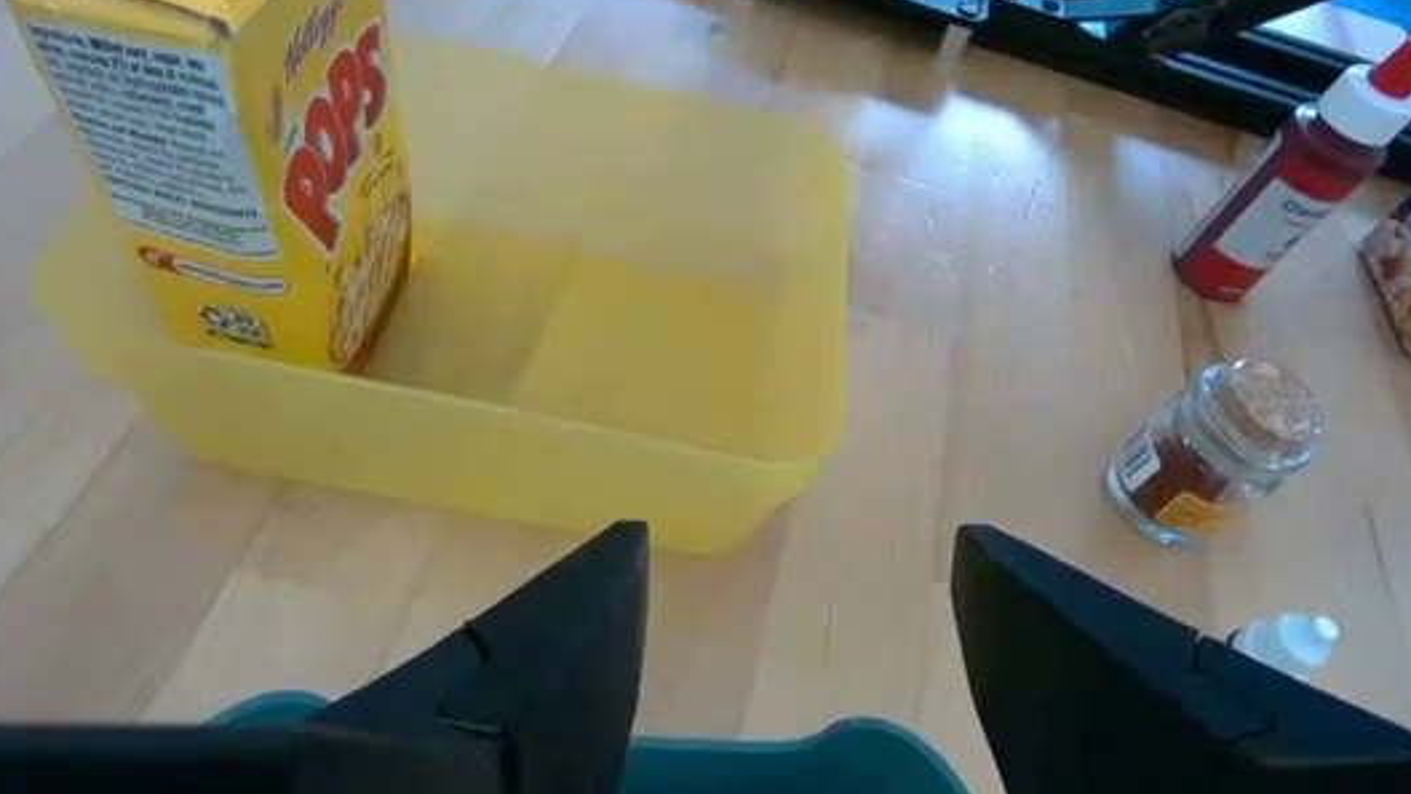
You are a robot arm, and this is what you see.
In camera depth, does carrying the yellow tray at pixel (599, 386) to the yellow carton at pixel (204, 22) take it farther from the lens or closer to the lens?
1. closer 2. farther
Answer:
1
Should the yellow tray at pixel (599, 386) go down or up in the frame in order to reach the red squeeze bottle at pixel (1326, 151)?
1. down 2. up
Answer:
2
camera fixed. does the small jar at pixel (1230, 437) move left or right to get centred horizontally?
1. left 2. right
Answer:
1
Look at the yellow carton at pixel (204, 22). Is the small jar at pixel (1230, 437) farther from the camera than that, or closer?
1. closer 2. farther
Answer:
2
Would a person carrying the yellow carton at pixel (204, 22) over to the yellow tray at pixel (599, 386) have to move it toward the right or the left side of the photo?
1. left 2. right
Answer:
2
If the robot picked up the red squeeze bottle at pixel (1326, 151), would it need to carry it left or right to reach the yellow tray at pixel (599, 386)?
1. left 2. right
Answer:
1
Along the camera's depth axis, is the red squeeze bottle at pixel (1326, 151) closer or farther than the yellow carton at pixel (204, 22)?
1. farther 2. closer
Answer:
1
